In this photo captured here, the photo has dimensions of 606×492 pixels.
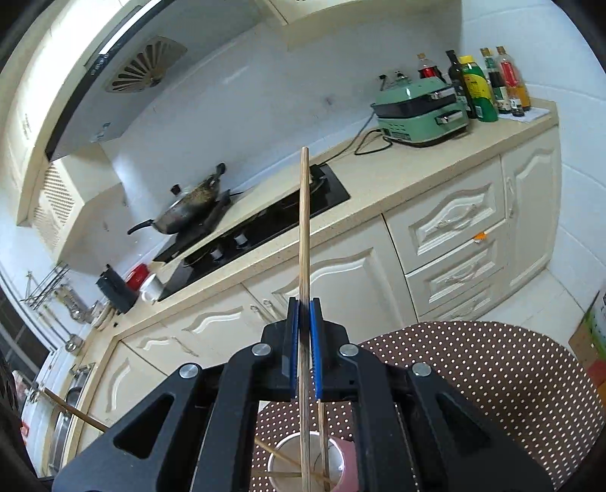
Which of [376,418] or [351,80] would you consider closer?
[376,418]

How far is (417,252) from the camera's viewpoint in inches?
22.75

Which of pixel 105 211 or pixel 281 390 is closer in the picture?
pixel 281 390

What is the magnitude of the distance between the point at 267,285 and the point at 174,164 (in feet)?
2.65

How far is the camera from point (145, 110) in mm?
799

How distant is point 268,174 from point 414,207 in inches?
27.11

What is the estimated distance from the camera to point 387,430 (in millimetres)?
43

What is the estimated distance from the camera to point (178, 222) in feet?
2.41

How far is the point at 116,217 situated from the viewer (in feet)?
3.52

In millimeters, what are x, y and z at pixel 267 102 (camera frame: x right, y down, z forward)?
(-148, -610, 848)

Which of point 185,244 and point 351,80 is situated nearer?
point 185,244

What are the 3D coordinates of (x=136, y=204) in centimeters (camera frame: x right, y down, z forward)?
(-92.2, -23.6, 104.4)

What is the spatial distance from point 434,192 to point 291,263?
1.292 feet

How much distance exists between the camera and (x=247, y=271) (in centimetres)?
58.1

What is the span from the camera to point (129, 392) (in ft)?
2.23

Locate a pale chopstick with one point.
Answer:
(304, 227)

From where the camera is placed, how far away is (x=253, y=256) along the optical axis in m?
0.60

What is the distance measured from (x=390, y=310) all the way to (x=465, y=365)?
1.572 ft
